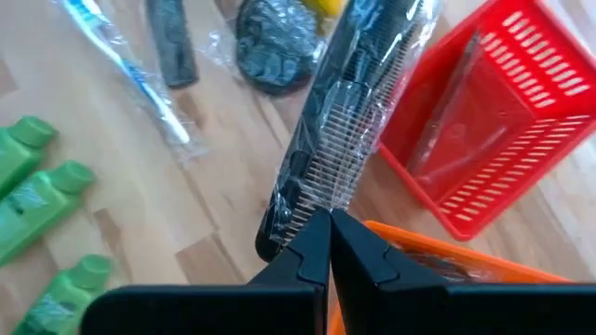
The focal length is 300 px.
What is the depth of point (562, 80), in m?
0.219
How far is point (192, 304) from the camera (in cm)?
3.5
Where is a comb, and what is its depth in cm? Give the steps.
Location: (352, 98)
Endpoints: (302, 112), (376, 140)
Apparent size = √((376 - 302)² + (140 - 112)²) = 79 px
Actual size ≈ 3.1 cm
Depth = focal length × actual size / apparent size = 300 × 3.1 / 79 = 11.8 cm
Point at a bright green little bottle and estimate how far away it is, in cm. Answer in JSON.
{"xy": [25, 138], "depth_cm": 23.0}
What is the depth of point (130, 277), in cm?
23.9
